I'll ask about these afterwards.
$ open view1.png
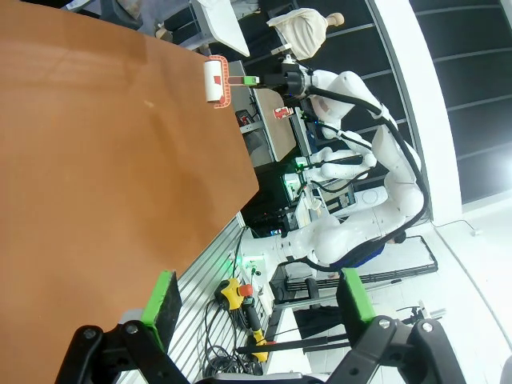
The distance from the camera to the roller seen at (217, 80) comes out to 25.6 inches.
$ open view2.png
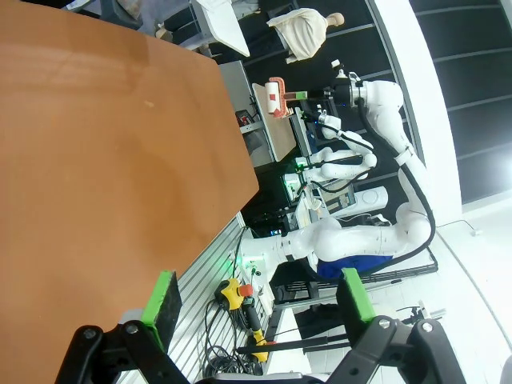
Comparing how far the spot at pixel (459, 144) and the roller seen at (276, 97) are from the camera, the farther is the spot at pixel (459, 144).
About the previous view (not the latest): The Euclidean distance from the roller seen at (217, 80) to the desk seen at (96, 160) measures 13.8 inches.
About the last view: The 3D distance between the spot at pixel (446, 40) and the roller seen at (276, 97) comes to 121.6 inches.
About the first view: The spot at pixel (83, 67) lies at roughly 17.2 inches from the camera.
